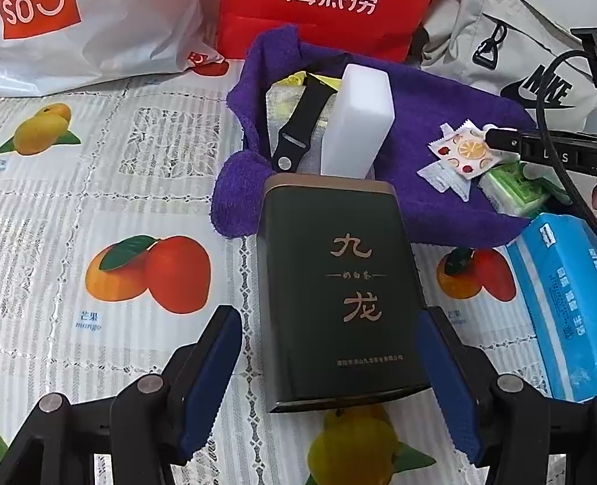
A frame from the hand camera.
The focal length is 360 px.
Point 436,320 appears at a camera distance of 102 mm.
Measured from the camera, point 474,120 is 384 mm away.
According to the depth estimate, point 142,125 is 277 mm from the camera.
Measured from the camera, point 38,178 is 227 mm away.
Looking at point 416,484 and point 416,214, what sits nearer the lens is point 416,484.
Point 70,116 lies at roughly 265 mm from the camera.
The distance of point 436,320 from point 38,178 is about 286 mm.
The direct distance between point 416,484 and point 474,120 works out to 392 mm.
